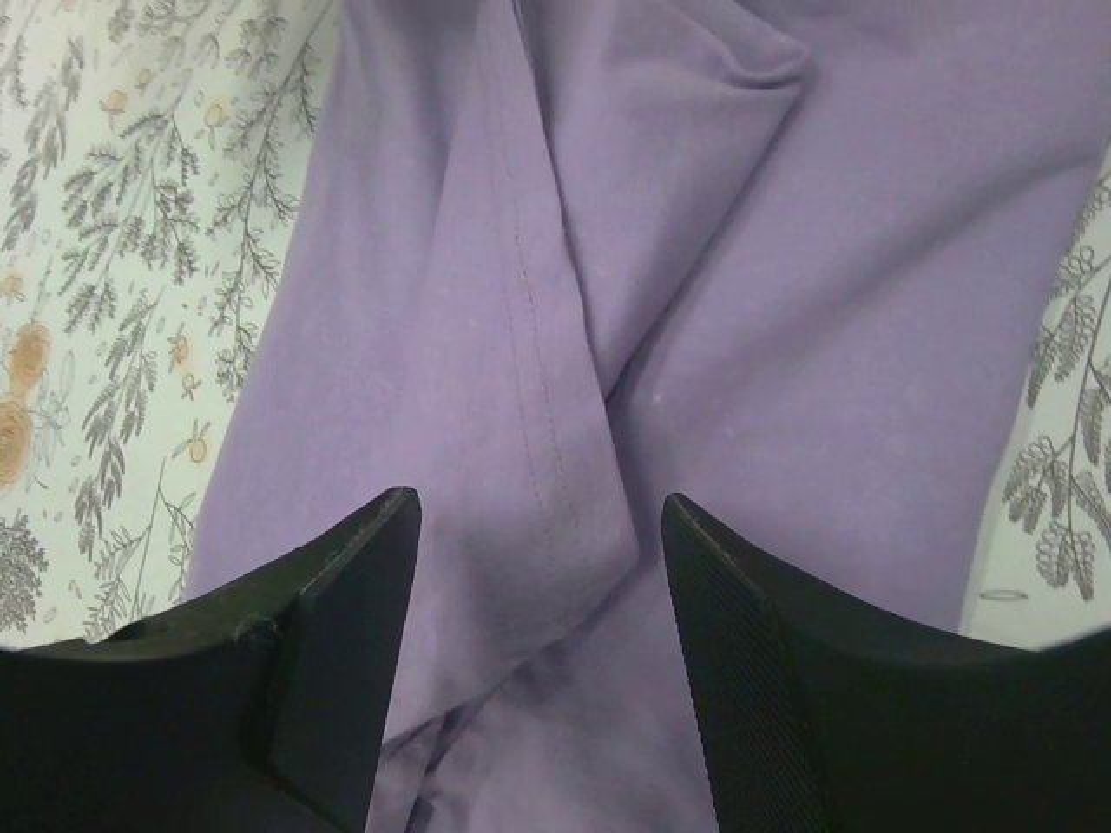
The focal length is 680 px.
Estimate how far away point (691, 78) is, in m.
0.161
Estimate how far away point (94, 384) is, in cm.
28.2
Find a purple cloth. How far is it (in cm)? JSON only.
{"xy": [627, 252], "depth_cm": 16.1}
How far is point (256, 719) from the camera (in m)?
0.069
